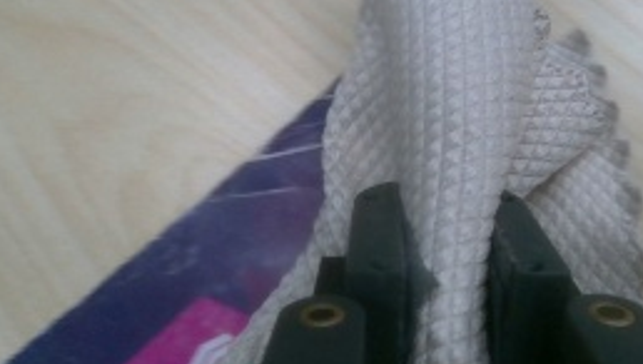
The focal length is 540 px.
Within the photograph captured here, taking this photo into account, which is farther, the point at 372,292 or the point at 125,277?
the point at 125,277

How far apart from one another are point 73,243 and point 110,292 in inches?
0.82

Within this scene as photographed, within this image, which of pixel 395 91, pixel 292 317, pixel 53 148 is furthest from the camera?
pixel 53 148

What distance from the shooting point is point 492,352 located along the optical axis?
0.238 feet

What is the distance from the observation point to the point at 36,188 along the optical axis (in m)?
0.134

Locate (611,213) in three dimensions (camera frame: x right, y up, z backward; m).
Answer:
(0.053, -0.006, -0.093)

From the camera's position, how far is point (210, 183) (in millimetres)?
133

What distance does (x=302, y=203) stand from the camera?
4.47 inches

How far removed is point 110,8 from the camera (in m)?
0.156

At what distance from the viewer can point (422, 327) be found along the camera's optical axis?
7.3 cm

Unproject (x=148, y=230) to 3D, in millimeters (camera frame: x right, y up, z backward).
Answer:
(-39, -11, -128)

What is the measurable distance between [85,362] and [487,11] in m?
0.098

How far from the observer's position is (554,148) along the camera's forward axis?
0.094 metres

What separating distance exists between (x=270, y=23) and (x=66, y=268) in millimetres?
80

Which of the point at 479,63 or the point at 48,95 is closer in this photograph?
the point at 479,63

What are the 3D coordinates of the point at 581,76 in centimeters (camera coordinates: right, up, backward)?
(5.3, 2.2, -10.5)

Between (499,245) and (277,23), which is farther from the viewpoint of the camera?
(277,23)

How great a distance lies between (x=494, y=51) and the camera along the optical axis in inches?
3.32

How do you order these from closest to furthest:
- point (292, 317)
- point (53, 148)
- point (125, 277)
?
1. point (292, 317)
2. point (125, 277)
3. point (53, 148)

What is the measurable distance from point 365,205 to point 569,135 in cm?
4.2

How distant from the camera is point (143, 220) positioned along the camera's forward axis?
0.129 metres

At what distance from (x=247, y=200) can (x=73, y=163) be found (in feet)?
0.153

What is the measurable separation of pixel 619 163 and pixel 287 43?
8.9 centimetres
